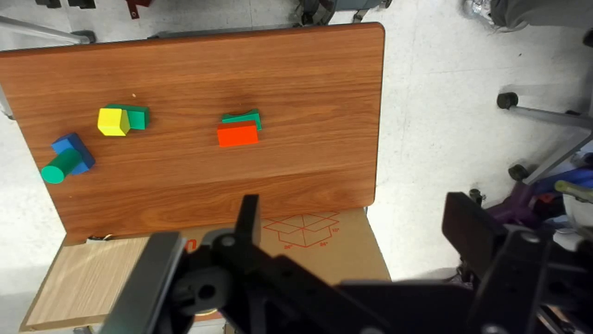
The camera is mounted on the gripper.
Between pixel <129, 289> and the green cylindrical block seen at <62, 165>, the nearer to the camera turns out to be pixel <129, 289>.
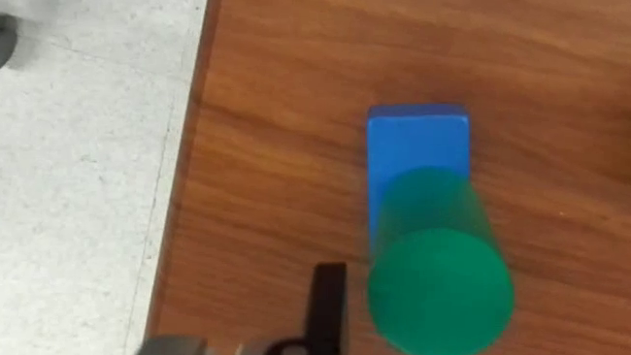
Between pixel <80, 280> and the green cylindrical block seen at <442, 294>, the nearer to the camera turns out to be the green cylindrical block seen at <442, 294>.
